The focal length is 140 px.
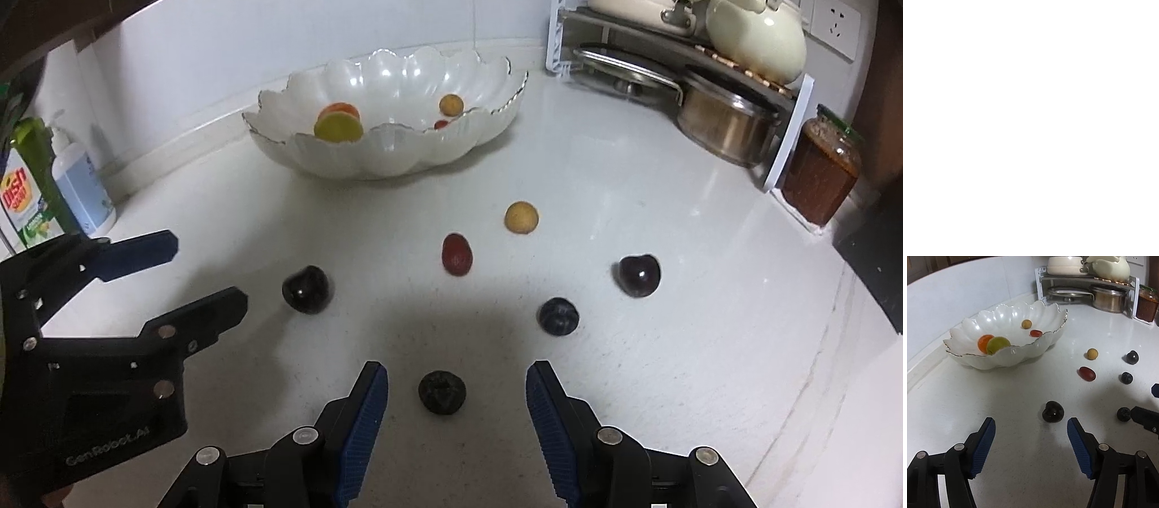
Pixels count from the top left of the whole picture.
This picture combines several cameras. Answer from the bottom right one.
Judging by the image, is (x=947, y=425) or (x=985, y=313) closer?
(x=947, y=425)

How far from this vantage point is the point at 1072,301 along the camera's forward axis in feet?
1.821

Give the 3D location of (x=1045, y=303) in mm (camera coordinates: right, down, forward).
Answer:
(56, -351, 558)

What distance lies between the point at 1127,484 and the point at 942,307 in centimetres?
46.9

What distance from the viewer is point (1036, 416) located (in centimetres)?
19.2

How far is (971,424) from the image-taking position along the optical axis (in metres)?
0.193

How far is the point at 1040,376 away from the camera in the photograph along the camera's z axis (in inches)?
9.64

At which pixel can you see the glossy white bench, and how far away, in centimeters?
[1010,392], 22.8 centimeters

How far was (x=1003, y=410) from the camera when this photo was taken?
0.673 feet

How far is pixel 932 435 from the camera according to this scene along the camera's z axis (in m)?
0.182

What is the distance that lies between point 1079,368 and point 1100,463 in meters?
0.201

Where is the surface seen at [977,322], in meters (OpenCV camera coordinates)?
(-0.161, -0.177, 0.364)

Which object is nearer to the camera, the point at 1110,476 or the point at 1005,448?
the point at 1110,476

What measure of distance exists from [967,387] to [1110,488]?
10.47 inches

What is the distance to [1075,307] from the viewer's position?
0.489 meters

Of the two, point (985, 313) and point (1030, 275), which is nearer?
point (985, 313)

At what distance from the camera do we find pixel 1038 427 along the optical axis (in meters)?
0.180

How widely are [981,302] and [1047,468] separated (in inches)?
18.74
